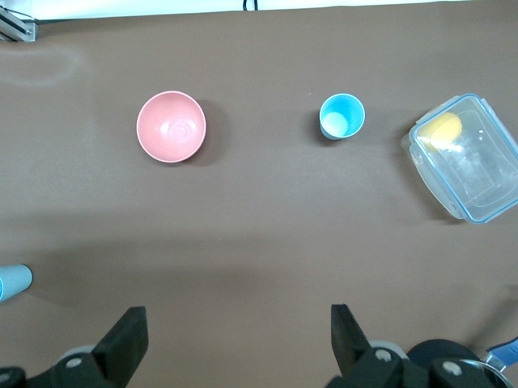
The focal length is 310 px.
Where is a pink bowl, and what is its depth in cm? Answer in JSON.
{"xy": [170, 127], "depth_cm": 62.3}
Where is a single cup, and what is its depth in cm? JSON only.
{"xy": [341, 115], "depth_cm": 60.4}
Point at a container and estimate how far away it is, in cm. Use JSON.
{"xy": [464, 158], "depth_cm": 53.2}
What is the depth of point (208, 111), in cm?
63.4
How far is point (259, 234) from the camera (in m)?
0.63
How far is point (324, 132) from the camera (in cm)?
57.0
